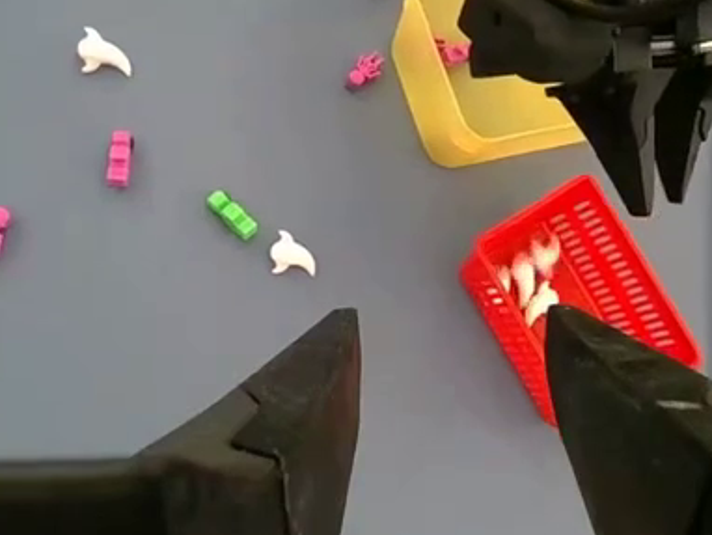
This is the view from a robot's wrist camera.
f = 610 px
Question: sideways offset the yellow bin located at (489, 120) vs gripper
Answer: 0.062 m to the right.

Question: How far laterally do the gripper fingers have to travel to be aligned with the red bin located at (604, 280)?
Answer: 0.141 m to the right.

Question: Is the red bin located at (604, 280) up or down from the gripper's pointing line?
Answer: Down.

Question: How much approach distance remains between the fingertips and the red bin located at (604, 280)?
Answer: Approximately 0.307 m.

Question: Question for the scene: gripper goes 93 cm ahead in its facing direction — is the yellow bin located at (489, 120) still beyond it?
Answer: No.

